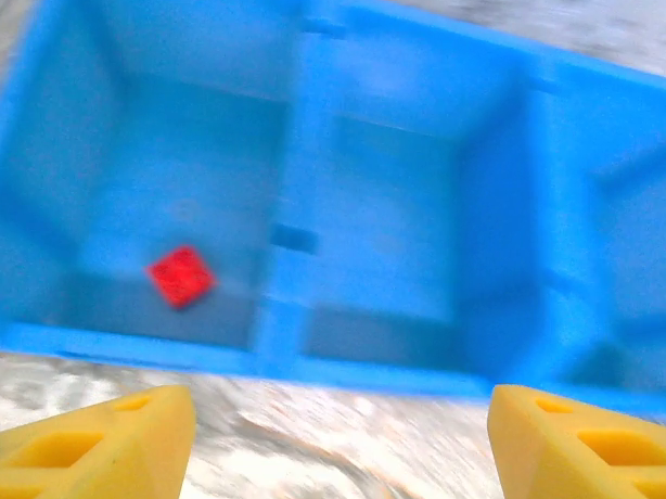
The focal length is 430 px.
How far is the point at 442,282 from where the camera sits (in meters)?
0.34

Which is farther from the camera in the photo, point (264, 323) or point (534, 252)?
point (534, 252)

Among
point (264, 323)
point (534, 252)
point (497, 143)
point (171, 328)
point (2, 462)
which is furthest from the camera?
point (497, 143)

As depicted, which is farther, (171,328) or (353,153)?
(353,153)

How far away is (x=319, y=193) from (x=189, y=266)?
0.12 metres

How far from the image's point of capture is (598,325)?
1.186 feet

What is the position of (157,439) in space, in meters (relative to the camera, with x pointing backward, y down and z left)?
(-0.077, 0.035, 0.032)

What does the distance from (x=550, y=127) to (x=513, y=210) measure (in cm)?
5.8

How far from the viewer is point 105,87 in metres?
0.29

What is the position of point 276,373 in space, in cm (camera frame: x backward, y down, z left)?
(-23.9, 7.0, 3.2)

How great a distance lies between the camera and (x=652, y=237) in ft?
1.12

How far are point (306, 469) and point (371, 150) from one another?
0.825 feet

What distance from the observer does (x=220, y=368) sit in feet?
0.79

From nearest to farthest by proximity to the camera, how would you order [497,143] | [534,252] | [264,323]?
1. [264,323]
2. [534,252]
3. [497,143]

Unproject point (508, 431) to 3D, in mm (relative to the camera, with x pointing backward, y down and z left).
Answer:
(-83, 36, -35)

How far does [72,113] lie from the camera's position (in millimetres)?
257

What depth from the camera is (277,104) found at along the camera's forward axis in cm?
35.6

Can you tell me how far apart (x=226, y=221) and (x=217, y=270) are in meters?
0.04

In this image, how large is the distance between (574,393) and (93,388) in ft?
1.03

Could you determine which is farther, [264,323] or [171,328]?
[171,328]

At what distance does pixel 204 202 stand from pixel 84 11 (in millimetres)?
137

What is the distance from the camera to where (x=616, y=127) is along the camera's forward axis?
0.34m

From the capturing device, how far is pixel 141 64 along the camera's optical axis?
32.4 centimetres
